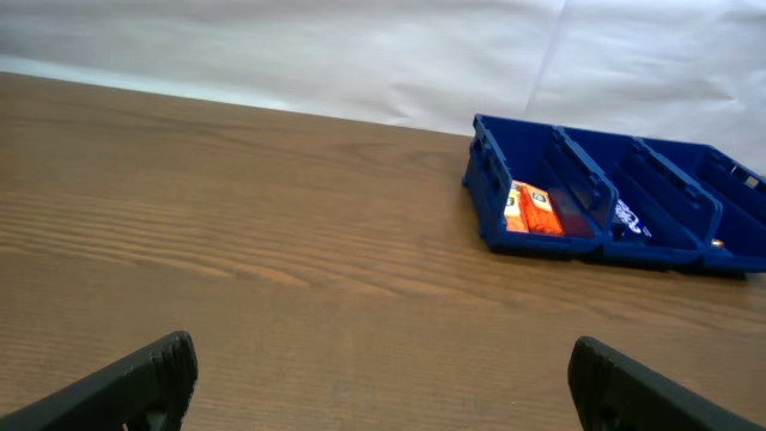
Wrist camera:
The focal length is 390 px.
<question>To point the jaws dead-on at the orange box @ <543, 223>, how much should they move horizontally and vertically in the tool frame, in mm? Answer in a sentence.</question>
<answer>The in-plane displacement from the gripper axis to the orange box @ <543, 223> amounts to 151 millimetres to the right and 105 millimetres down.</answer>
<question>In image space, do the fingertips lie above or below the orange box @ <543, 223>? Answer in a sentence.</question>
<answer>The fingertips appear below the orange box @ <543, 223> in the image.</answer>
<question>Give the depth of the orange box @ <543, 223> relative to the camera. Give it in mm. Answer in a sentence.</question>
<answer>The z-distance from the camera to the orange box @ <543, 223> is 387 millimetres.</answer>
